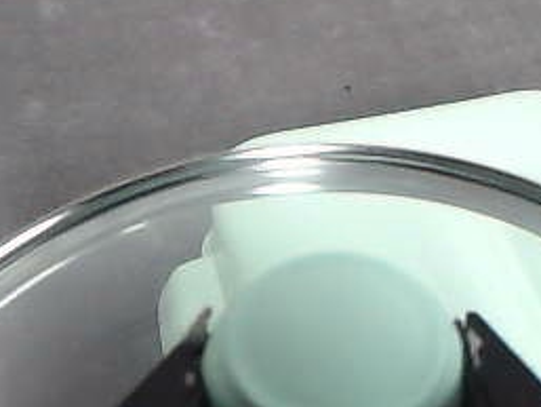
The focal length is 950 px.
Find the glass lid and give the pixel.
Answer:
(5, 376)

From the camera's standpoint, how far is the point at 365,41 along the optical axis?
51.3 cm

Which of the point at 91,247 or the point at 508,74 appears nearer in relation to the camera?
the point at 91,247

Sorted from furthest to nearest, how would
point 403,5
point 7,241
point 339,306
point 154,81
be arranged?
point 403,5 → point 154,81 → point 7,241 → point 339,306

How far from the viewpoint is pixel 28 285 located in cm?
16.3

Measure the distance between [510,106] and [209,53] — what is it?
0.181 metres

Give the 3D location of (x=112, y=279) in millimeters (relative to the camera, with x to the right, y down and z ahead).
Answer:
(-27, 13, 166)

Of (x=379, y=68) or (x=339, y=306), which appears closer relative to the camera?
(x=339, y=306)

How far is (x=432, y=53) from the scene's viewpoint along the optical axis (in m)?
0.510

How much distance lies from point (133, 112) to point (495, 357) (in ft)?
1.269

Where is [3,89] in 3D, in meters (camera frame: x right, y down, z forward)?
(-0.131, -0.056, 0.479)

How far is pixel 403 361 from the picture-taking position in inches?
3.97

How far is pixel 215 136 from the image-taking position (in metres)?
0.469

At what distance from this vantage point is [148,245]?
0.167 m

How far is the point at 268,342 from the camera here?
0.103m

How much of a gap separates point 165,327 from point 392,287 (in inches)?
2.47

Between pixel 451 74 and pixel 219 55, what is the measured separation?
124 mm

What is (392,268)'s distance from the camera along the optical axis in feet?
0.361
